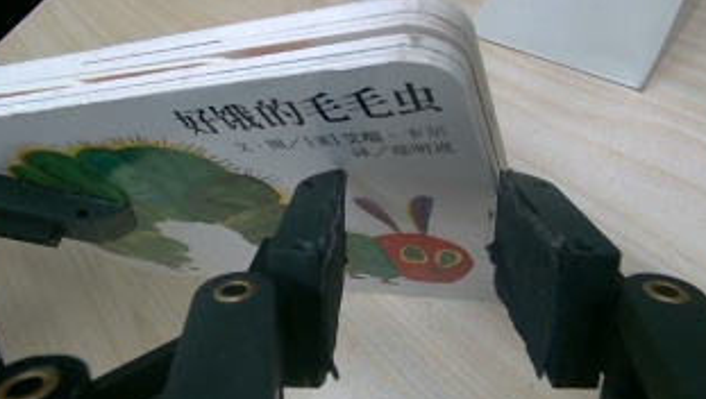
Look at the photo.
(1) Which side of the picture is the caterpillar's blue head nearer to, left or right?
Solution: The caterpillar's head is red, not blue, and it is nearer to the right side.
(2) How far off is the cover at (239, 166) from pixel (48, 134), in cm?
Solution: 4.4 cm.
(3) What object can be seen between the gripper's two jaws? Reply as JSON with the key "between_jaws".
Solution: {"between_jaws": "book"}
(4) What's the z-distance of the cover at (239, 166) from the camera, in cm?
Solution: 11.3 cm.
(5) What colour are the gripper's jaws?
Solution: The gripper's jaws are black.
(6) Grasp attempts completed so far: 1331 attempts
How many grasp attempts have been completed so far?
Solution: 1331 attempts
